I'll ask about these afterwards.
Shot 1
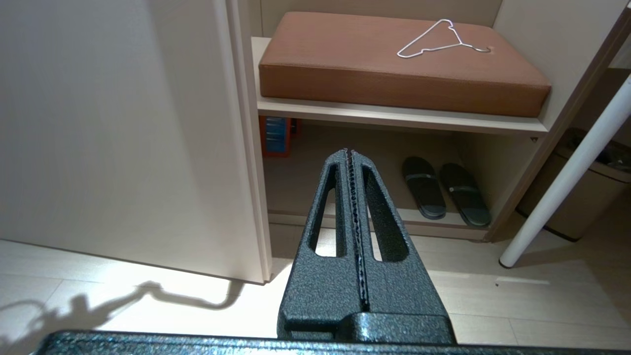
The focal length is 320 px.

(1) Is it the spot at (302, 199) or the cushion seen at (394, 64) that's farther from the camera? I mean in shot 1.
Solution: The spot at (302, 199) is the more distant one.
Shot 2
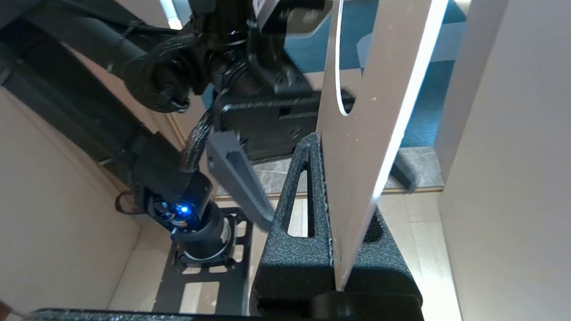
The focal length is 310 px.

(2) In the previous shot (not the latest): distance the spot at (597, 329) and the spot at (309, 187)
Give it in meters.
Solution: Around 0.873m.
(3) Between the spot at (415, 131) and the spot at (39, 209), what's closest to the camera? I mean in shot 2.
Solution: The spot at (39, 209), by the look of it.
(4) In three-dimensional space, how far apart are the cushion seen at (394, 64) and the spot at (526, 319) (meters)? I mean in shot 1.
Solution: Looks like 0.744m.
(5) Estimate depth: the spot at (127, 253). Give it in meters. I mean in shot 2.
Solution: Close to 1.166m.
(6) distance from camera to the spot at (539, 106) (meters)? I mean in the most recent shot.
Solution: Roughly 0.518m from the viewpoint.
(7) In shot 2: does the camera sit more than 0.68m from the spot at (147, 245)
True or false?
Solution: true
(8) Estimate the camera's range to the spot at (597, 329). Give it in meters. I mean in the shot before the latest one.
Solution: I'd estimate 0.814m.
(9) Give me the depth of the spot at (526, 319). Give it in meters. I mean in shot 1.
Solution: Maybe 0.829m.
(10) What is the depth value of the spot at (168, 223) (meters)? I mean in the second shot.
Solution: Maybe 0.456m.
